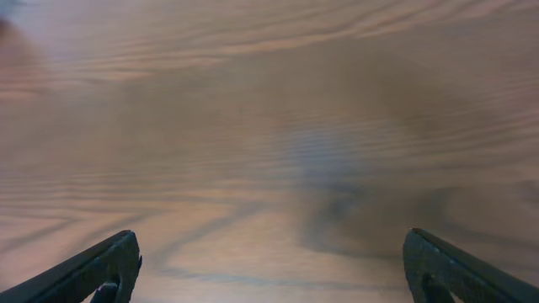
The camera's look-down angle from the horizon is 63°.
